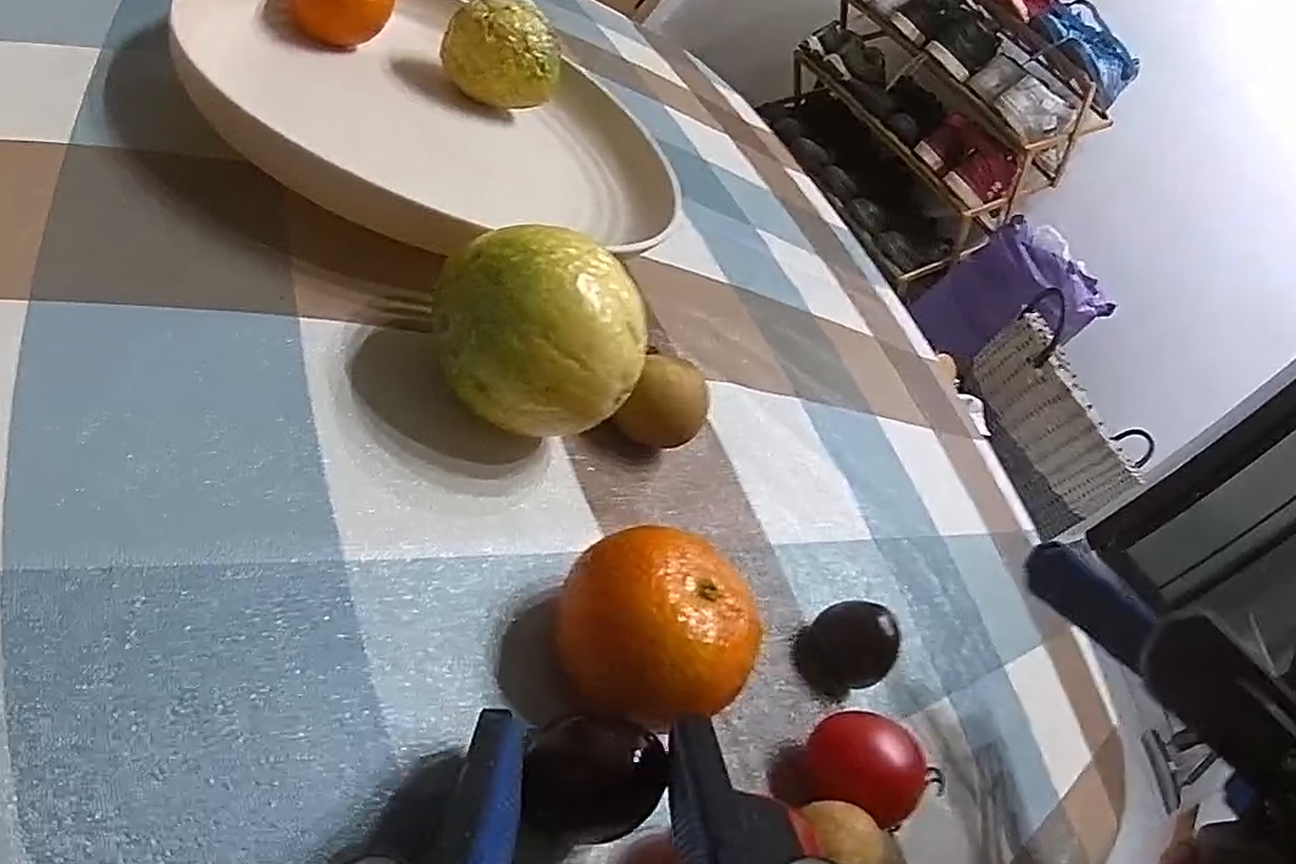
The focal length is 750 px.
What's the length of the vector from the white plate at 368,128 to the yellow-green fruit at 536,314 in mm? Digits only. 133
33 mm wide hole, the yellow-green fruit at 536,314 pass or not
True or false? False
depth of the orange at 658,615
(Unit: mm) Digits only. 134
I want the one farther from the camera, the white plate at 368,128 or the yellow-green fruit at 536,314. white plate
